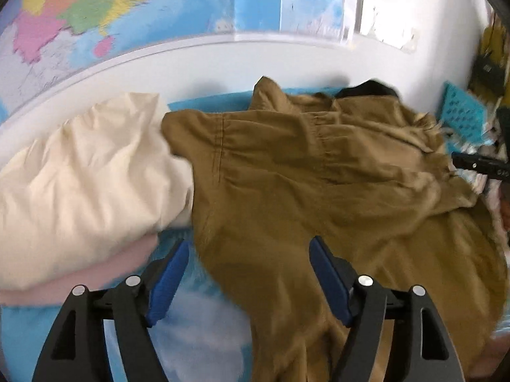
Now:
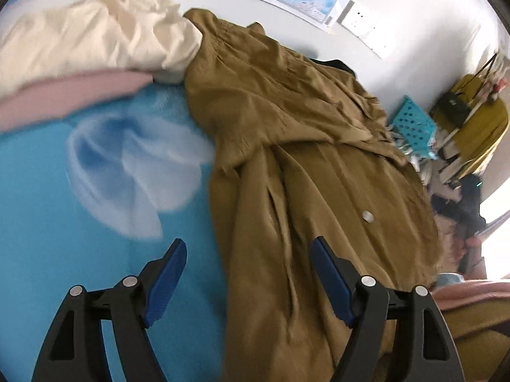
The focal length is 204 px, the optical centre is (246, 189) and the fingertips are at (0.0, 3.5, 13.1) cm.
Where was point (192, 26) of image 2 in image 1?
[172, 160]
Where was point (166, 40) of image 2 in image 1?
[147, 197]
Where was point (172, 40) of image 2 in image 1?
[154, 193]
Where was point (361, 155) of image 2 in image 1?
[429, 226]
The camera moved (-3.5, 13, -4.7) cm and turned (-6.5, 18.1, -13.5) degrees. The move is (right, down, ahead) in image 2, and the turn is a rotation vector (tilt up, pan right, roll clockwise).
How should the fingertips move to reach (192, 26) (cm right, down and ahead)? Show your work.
Match in image 1: (172, 160)
Lens distortion: too large to triangulate
Depth ≈ 18.0 cm
Right of the camera ≈ -6.5 cm
Down from the camera ≈ -19.6 cm
From the fingertips = (right, down, depth) - fingertips = (-6.5, -19.6, 18.0) - (0.0, 3.5, 13.1) = (-6.5, -23.1, 4.9) cm
Between the fingers? no
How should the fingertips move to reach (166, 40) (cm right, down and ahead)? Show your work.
Match in image 1: (147, 197)
Lens distortion: too large to triangulate
Depth ≈ 16.7 cm
Right of the camera ≈ -8.8 cm
Down from the camera ≈ -16.3 cm
From the fingertips = (right, down, depth) - fingertips = (-8.8, -16.3, 16.7) - (0.0, 3.5, 13.1) = (-8.8, -19.8, 3.6) cm
Between the fingers? no
